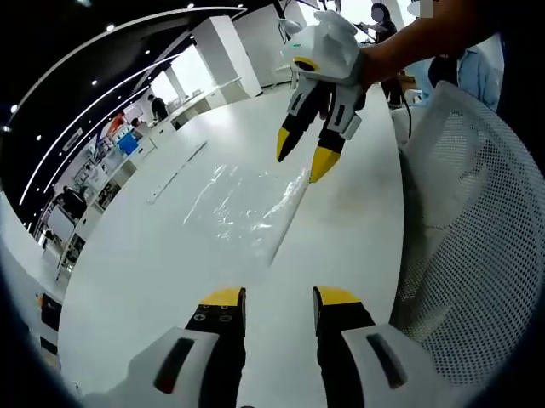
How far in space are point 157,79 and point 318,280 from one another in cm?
682.8

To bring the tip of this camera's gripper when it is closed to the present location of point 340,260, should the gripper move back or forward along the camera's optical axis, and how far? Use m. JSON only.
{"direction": "forward", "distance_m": 0.065}

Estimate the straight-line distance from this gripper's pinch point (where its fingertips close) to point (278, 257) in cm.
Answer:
9.4

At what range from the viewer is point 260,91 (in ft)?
11.848

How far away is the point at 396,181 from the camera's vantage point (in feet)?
0.754

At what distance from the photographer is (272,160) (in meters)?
0.367

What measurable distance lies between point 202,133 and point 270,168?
57.8cm

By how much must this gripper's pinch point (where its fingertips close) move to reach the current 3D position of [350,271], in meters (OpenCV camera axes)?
(0.081, 0.022, 0.052)

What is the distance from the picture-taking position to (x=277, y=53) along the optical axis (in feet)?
10.292

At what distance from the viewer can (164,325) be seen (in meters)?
0.186

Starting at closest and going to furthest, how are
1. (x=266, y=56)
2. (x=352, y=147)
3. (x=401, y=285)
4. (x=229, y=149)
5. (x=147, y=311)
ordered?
(x=401, y=285)
(x=147, y=311)
(x=352, y=147)
(x=229, y=149)
(x=266, y=56)

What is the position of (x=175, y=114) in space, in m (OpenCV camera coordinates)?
(-1.750, -1.563, 2.434)

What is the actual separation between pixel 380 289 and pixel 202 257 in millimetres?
247

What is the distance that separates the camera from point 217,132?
0.644 metres

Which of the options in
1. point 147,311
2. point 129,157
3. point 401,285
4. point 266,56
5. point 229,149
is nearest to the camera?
point 401,285

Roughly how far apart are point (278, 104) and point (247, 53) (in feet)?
13.978

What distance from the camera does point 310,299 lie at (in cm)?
17.1

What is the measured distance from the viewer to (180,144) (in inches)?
30.23

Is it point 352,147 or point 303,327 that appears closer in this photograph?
point 303,327

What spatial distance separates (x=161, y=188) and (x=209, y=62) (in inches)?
164.63

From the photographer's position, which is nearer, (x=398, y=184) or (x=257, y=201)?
(x=398, y=184)

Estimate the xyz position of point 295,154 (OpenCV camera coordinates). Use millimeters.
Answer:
(35, -104, 356)

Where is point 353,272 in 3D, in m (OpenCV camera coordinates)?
(0.082, 0.073, 0.174)

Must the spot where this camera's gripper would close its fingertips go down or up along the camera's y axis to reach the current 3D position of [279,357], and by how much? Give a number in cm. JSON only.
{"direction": "down", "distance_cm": 10.4}

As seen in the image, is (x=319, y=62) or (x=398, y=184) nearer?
(x=319, y=62)

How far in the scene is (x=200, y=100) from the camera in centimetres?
249.6

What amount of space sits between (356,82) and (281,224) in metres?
0.207
